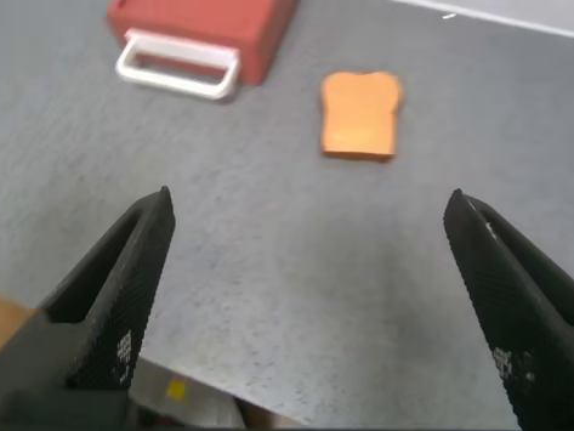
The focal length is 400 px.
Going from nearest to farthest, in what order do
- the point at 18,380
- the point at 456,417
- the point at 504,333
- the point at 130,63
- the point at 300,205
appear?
the point at 18,380
the point at 504,333
the point at 456,417
the point at 300,205
the point at 130,63

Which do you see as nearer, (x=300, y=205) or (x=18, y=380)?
(x=18, y=380)

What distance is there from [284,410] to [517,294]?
332 mm

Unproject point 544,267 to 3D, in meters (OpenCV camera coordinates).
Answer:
(0.058, 0.012, 0.089)

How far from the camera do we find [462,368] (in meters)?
0.376

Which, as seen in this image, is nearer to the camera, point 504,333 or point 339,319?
point 504,333

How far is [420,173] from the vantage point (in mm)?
457

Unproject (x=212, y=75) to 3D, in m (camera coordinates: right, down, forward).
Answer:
(-0.098, -0.185, 0.522)

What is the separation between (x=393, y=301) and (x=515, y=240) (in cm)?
32.1

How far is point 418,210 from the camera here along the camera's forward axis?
1.441 ft

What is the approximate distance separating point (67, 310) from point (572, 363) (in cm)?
9.7

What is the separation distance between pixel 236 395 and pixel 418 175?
1.007ft

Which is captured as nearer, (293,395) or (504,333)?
(504,333)

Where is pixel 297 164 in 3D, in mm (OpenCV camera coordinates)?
(13, -60, 469)

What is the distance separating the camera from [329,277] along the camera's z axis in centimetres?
41.5

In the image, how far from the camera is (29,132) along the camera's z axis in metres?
0.506

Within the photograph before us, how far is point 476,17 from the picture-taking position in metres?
0.544

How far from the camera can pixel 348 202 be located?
1.466 ft

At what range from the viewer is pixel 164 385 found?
39.8 centimetres

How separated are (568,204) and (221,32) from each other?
43.0cm

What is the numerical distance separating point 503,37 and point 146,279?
59.3 cm

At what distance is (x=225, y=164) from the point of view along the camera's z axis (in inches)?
18.64

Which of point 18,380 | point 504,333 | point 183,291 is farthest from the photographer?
point 183,291
